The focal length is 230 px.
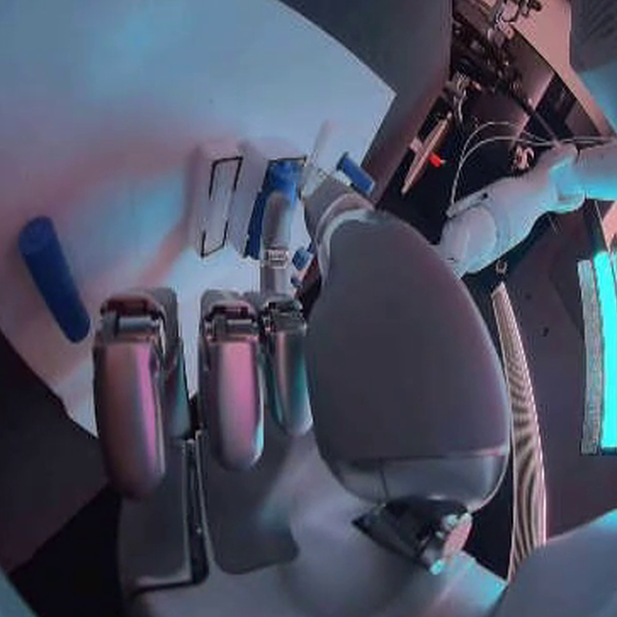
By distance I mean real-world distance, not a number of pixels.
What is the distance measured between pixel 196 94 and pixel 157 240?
0.06m

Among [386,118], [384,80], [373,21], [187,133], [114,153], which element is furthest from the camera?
[386,118]

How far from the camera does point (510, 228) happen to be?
0.33m

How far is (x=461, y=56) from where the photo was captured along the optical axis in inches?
13.65

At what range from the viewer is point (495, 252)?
13.53 inches

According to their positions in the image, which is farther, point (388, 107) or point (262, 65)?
point (388, 107)

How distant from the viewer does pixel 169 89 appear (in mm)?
60

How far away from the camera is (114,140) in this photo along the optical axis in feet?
0.18

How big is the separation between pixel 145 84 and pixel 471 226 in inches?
17.51

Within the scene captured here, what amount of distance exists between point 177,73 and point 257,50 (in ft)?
0.13

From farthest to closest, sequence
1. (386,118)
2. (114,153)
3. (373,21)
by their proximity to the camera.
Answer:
(386,118) > (373,21) > (114,153)

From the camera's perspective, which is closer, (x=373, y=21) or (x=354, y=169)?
(x=373, y=21)

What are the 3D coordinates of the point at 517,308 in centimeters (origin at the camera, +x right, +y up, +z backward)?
(229.3, -8.6, -191.4)

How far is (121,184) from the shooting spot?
0.07 metres

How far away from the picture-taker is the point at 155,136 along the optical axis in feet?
0.23

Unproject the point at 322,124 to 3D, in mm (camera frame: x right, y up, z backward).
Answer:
(11, 117, -159)

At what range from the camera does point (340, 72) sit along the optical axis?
0.13 metres

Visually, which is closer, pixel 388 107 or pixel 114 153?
pixel 114 153

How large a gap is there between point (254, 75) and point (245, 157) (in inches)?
1.34

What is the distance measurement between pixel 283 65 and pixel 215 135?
0.05 metres

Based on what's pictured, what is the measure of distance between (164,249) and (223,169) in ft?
0.16

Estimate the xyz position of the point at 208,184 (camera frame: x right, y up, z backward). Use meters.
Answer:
(-0.048, 0.046, -0.096)

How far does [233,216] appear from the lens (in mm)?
127
